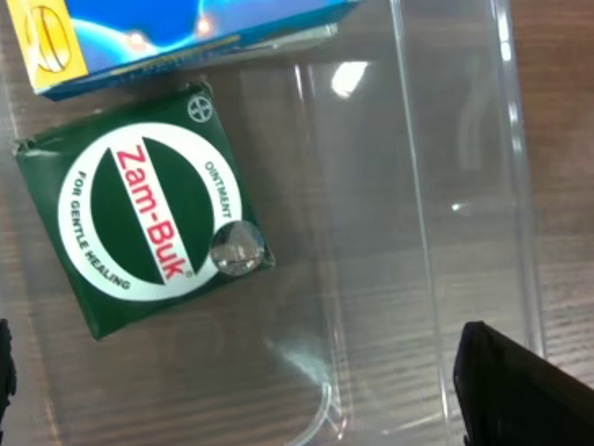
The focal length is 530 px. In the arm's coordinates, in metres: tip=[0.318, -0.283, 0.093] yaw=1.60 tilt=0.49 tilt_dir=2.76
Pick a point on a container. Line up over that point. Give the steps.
Container: pixel (299, 363)
Going straight down, the gripper lands at: (185, 266)
Gap right in the picture ≈ 0.050 m
Gap up in the picture ≈ -0.046 m
Picture right, in the arm's axes = (cos(yaw), sin(yaw)) = (cos(1.60), sin(1.60)) = (-0.029, 1.000)
Picture up, in the arm's axes = (-sin(yaw), cos(yaw)) = (-1.000, -0.029)
Move = gap right × picture right + gap up × picture up = 0.050 × (-0.029, 1.000) + (-0.046) × (-1.000, -0.029) = (0.045, 0.051) m
New position = tip + move = (0.318, -0.283) + (0.045, 0.051) = (0.363, -0.232) m
Distance to move = √(0.045² + 0.051²) = 0.068 m
Already lined up (within 0.02 m)? 0.068 ≥ 0.02, so no
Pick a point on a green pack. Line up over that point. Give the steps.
Green pack: pixel (129, 170)
Going straight down, the gripper lands at: (185, 266)
Gap right in the picture ≈ -0.017 m
Gap up in the picture ≈ 0.031 m
Picture right, in the arm's axes = (cos(yaw), sin(yaw)) = (cos(1.60), sin(1.60)) = (-0.029, 1.000)
Picture up, in the arm's axes = (-sin(yaw), cos(yaw)) = (-1.000, -0.029)
Move = gap right × picture right + gap up × picture up = -0.017 × (-0.029, 1.000) + 0.031 × (-1.000, -0.029) = (-0.031, -0.018) m
New position = tip + move = (0.318, -0.283) + (-0.031, -0.018) = (0.287, -0.301) m
Distance to move = √((-0.031)² + (-0.018)²) = 0.036 m
Already lined up (within 0.02 m)? 0.036 ≥ 0.02, so no
